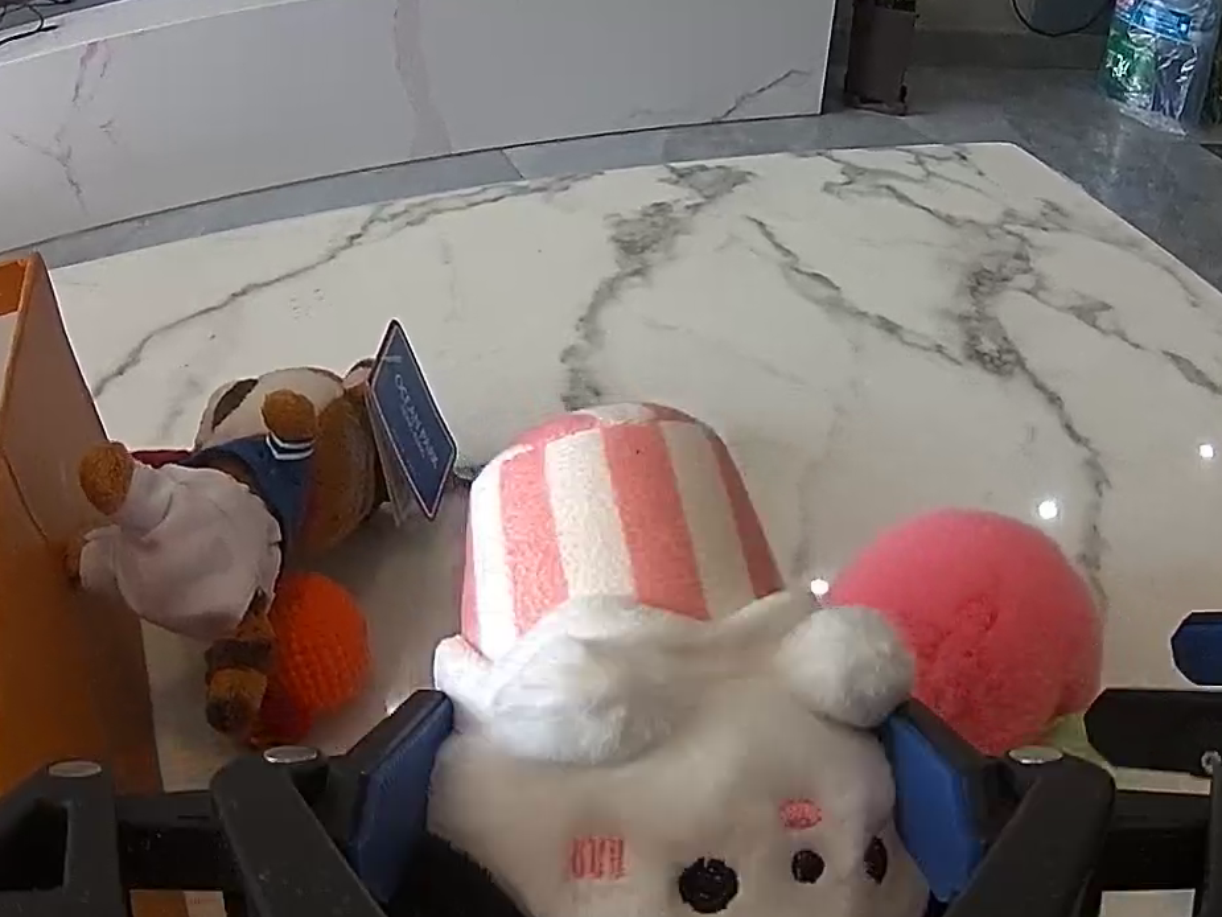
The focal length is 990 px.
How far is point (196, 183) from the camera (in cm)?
136.4
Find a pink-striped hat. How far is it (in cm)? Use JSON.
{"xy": [630, 502], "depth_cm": 14.9}
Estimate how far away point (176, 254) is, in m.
0.482
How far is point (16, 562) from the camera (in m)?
0.177
